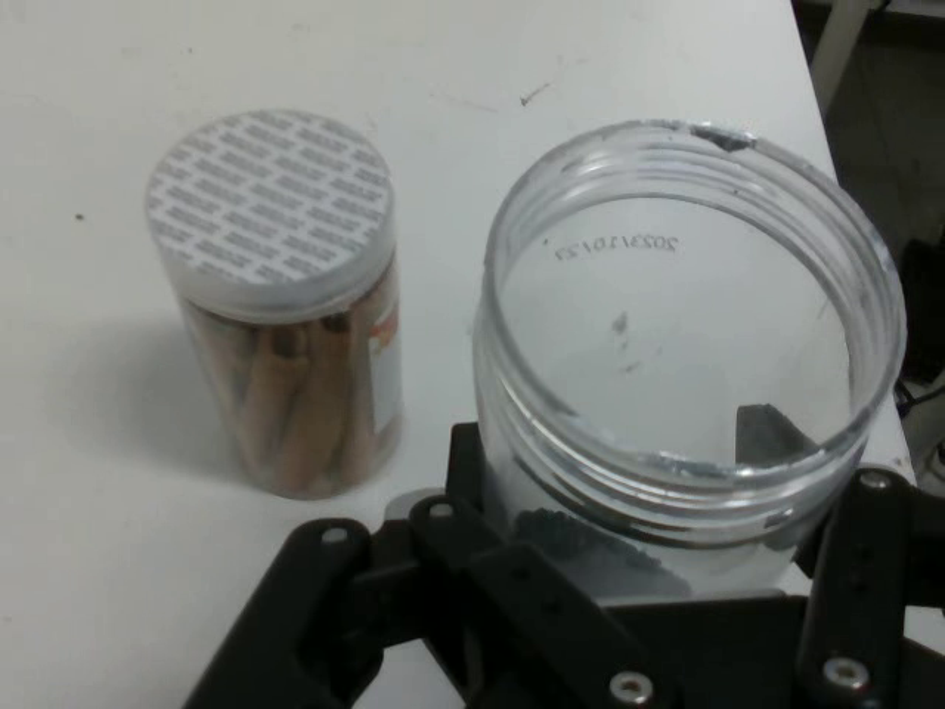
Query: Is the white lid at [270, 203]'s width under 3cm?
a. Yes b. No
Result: b
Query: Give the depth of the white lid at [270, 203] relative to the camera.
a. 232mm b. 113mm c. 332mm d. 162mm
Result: a
